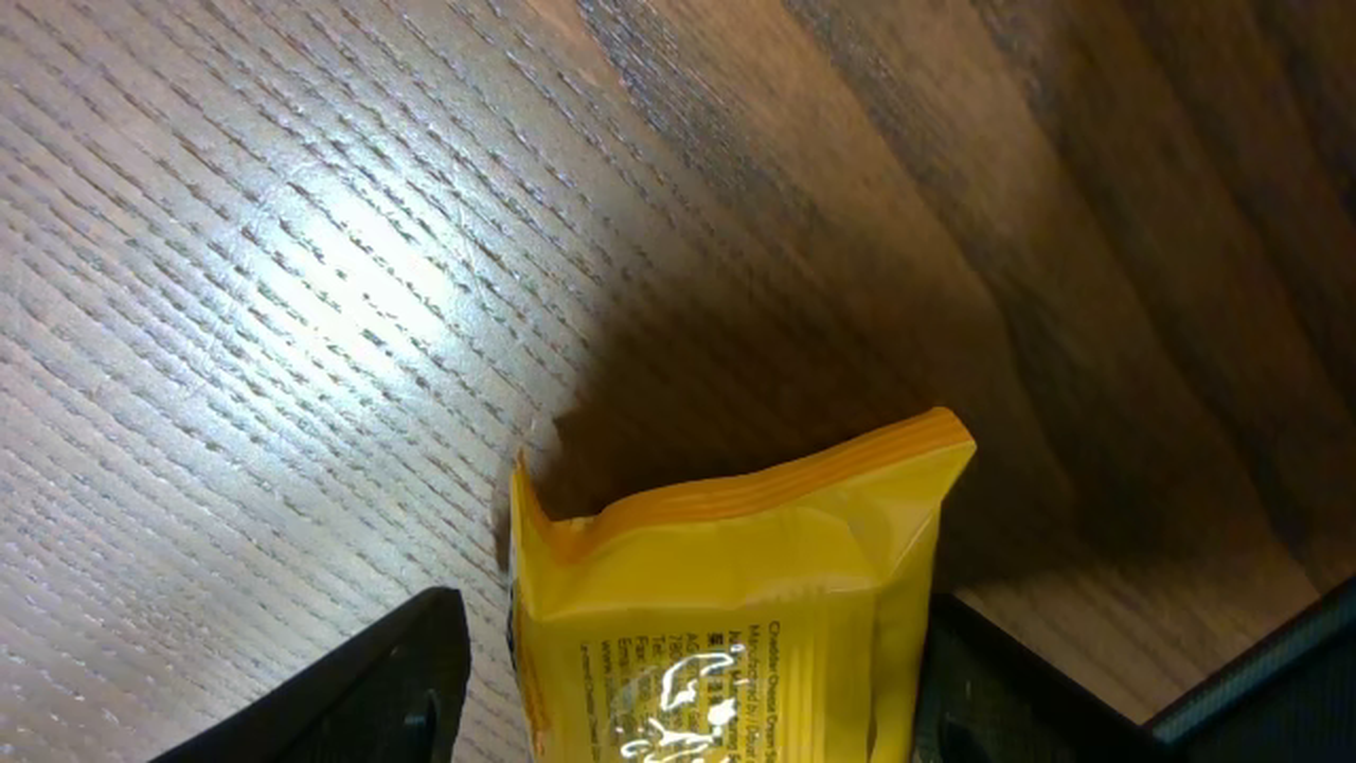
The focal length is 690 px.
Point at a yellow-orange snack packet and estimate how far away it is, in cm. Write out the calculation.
Position in the image: (723, 602)
Edge pixels: (515, 586), (929, 586)
Size in pixels = 929 − 515 = 414 px
Real size ≈ 5.0 cm
Depth = focal length × real size / size in pixels = 690 × 5.0 / 414 = 8.3 cm
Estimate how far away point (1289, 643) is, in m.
0.106
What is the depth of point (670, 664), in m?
0.081
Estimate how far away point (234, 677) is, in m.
0.116
